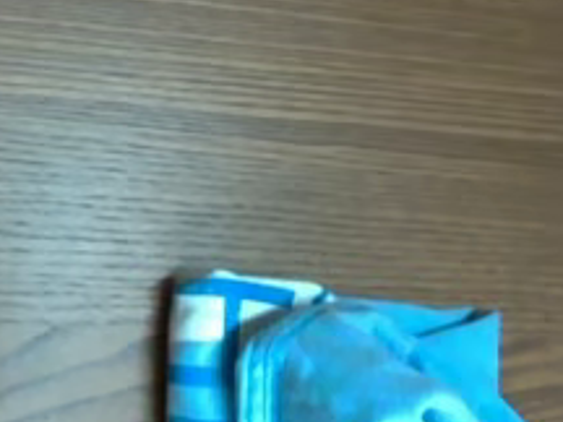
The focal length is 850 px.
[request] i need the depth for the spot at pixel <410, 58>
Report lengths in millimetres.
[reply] 409 millimetres
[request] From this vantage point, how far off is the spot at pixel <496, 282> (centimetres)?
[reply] 42.6 centimetres
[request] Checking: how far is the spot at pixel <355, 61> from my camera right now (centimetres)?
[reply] 39.6 centimetres
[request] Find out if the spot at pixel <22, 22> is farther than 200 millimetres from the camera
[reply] yep
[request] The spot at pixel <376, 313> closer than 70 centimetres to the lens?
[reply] yep
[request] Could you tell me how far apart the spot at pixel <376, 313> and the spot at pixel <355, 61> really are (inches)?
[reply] 4.4 inches
